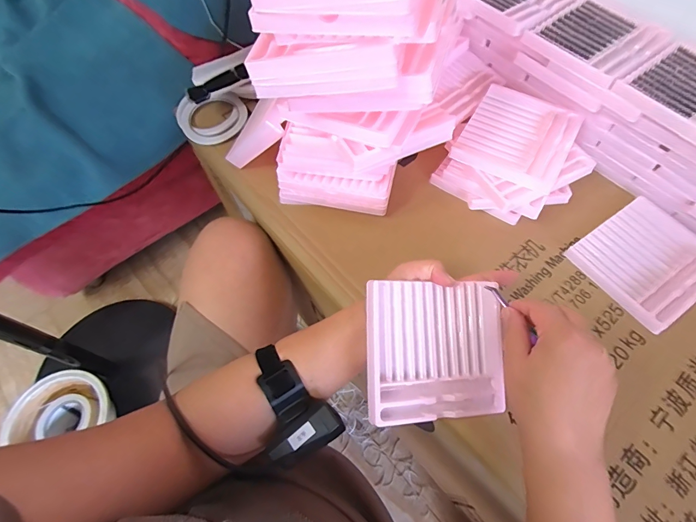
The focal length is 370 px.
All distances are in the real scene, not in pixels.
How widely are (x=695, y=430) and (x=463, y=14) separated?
0.573 meters

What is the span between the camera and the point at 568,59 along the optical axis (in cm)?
46.0

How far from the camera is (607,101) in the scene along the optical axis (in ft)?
1.459

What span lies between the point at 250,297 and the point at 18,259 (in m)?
0.637

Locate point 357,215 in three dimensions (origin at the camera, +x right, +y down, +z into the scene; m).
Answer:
(0.014, -0.060, 0.500)

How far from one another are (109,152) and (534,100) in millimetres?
799

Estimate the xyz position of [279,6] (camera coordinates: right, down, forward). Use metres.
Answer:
(-0.054, -0.203, 0.300)

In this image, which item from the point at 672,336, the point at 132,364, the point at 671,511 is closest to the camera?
the point at 671,511

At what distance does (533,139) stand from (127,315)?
1.053 meters

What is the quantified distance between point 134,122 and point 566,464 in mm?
906

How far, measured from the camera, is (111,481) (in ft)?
0.868

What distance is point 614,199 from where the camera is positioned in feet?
1.626

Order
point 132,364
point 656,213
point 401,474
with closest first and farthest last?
point 656,213 < point 401,474 < point 132,364

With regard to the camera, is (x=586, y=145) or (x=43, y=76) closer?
(x=586, y=145)

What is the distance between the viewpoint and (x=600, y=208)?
490 mm

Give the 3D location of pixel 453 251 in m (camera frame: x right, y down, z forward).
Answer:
(0.139, -0.012, 0.483)

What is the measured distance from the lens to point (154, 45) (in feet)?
2.655

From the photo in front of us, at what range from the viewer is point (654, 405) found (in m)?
0.372

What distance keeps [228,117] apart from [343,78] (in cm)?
34.5

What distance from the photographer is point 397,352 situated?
35.3 centimetres

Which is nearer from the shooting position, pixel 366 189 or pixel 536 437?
pixel 536 437

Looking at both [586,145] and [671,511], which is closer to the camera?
[671,511]

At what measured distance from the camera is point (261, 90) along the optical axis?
0.333 metres
